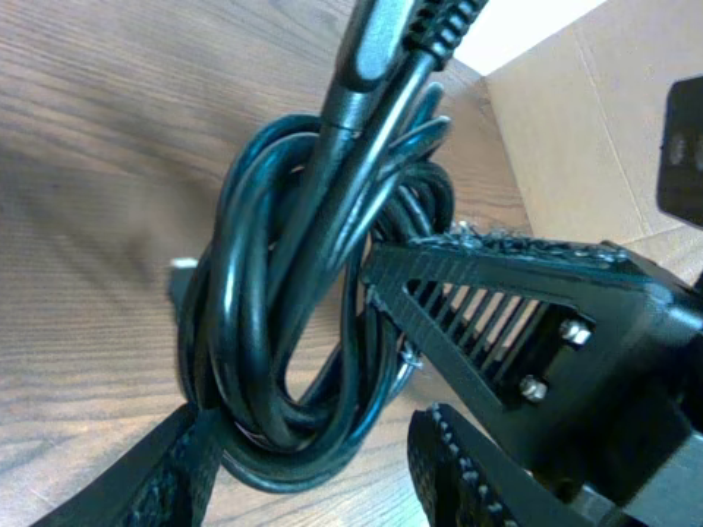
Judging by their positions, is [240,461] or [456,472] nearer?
[456,472]

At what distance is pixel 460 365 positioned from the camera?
0.494ft

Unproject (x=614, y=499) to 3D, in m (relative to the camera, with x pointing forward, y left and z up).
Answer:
(0.120, -0.064, -0.058)

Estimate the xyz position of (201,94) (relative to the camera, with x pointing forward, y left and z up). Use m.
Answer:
(0.431, 0.140, 0.157)

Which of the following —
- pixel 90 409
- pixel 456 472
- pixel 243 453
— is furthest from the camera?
pixel 90 409

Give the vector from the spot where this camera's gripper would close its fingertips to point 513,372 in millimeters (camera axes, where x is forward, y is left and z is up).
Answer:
(51, -56, 1)

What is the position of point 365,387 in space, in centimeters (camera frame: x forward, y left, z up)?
(16.3, -0.4, -4.2)

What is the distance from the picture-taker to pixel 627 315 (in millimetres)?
126

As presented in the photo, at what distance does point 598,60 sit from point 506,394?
2.966 feet

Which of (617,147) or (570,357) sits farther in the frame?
(617,147)

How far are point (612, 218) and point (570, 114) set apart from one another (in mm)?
206

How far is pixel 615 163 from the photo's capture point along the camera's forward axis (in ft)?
2.758

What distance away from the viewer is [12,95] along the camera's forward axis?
12.11 inches

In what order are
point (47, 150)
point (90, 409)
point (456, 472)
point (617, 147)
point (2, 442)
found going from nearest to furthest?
point (456, 472)
point (2, 442)
point (90, 409)
point (47, 150)
point (617, 147)

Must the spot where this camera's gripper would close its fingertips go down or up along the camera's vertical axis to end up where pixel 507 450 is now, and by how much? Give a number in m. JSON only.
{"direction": "down", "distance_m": 0.022}

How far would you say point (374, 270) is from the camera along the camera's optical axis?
16.1 cm

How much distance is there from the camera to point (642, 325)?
12.5 centimetres

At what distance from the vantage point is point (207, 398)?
0.397 ft

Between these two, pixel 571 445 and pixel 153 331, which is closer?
pixel 571 445

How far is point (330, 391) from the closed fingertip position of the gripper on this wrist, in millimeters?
65

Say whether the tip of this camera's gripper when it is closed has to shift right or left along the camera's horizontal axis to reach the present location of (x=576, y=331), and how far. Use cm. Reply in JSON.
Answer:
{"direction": "right", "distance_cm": 6.8}

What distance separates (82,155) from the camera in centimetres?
33.2

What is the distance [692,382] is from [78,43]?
1.409 ft

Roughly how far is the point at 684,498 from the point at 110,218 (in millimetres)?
345

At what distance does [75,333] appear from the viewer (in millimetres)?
294

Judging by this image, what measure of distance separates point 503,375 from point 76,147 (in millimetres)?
328

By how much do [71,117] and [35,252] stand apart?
4.30 inches
